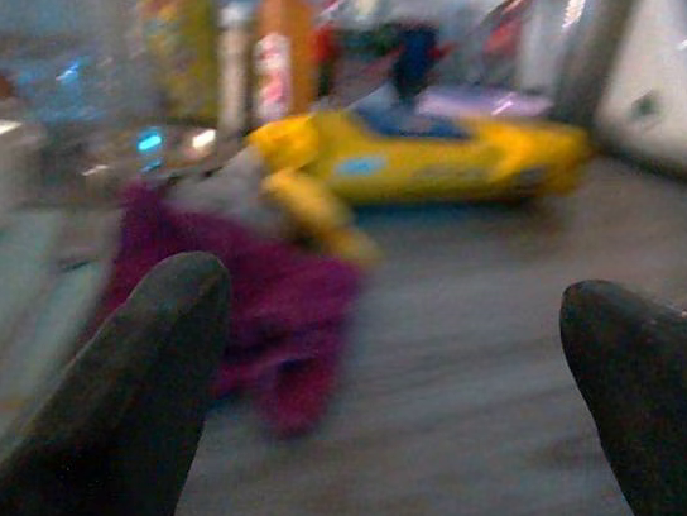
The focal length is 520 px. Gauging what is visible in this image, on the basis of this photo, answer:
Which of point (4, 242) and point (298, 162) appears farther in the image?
point (298, 162)

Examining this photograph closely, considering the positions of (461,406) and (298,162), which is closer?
(461,406)

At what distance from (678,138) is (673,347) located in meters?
0.561

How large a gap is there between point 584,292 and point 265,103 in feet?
1.449

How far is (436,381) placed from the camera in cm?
22.2

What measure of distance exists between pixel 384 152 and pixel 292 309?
0.606 ft

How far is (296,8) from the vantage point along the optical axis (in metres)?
0.454

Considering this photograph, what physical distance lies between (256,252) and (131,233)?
0.057 meters

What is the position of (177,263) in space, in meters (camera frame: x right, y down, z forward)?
(-0.030, 0.001, 0.093)

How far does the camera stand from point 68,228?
0.290 m

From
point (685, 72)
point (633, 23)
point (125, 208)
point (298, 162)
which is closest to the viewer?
point (125, 208)

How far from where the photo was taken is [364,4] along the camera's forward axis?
1.996 ft

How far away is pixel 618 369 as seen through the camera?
77mm

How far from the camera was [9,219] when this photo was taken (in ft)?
0.930

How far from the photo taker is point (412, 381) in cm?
22.1

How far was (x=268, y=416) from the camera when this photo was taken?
0.189 m

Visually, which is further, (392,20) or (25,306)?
(392,20)

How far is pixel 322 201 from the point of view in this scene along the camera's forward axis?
0.266 meters

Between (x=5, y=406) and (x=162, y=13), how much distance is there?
49.4 centimetres

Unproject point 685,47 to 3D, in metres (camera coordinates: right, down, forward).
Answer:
(0.344, -0.212, 0.498)

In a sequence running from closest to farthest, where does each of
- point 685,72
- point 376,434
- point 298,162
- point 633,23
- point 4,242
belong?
point 376,434
point 4,242
point 298,162
point 685,72
point 633,23

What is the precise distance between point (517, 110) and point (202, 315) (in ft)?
1.875

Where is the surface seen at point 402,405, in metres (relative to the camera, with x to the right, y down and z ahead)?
(0.024, 0.060, 0.207)
